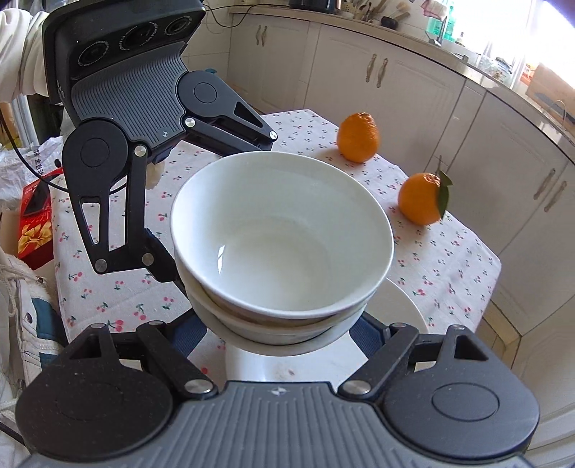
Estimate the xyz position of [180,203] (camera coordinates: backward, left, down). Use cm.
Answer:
(-11.4, 4.4, -2.0)

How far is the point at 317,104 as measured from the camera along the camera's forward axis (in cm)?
126.8

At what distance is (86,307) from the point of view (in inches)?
8.70

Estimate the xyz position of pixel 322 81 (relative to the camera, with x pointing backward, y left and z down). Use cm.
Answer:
(-116.4, -22.0, -84.2)

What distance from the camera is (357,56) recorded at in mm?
937

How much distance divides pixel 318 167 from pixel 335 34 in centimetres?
126.8

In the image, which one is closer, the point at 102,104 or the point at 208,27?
the point at 102,104

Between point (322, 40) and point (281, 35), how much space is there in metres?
0.325

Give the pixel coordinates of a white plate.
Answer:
(402, 309)

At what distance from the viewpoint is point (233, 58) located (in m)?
1.594

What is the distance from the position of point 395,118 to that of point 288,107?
2.308 feet

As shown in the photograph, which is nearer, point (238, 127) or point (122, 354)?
point (122, 354)

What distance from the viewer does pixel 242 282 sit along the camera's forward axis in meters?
0.138

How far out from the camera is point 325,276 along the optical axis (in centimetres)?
14.2

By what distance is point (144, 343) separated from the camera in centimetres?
7.9

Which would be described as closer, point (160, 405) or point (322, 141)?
point (160, 405)

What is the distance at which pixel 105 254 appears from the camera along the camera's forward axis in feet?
0.401

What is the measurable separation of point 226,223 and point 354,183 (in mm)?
75
